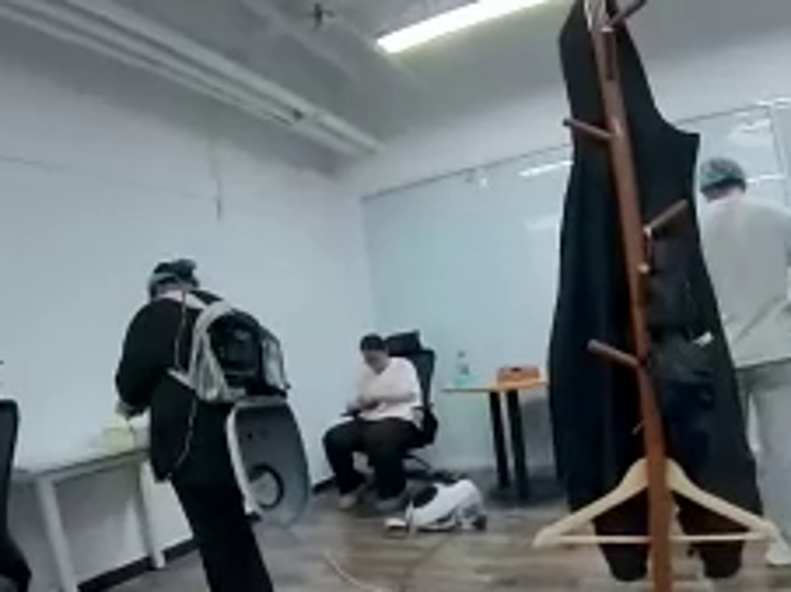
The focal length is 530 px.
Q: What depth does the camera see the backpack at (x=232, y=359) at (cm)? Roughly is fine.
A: about 185 cm
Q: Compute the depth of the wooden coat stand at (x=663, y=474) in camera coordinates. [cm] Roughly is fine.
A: about 86 cm
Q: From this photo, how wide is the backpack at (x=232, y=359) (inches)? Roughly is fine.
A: about 16 in
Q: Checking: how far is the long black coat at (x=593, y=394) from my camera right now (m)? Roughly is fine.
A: about 0.96 m
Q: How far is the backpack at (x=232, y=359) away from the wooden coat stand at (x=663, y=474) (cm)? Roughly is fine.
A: about 154 cm
